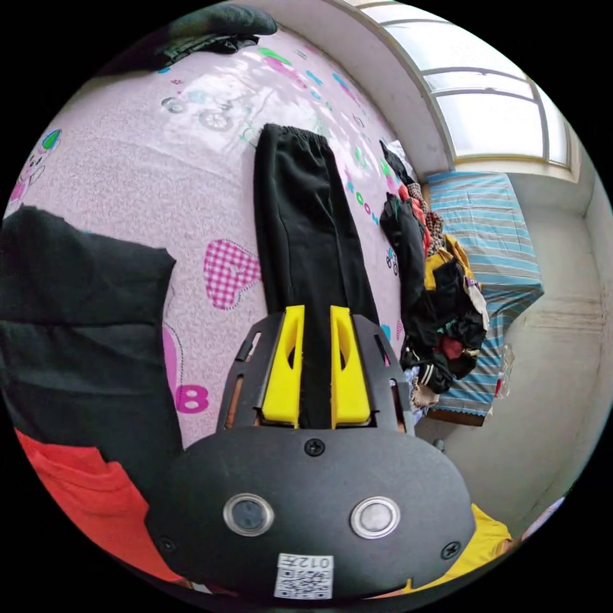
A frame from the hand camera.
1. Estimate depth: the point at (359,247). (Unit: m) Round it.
0.44 metres
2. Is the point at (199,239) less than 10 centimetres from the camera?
no
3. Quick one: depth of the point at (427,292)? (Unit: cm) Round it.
84 centimetres
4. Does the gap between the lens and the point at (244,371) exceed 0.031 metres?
yes
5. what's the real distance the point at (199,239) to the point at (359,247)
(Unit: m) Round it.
0.38 metres
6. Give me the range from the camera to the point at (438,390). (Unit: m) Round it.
0.81 metres
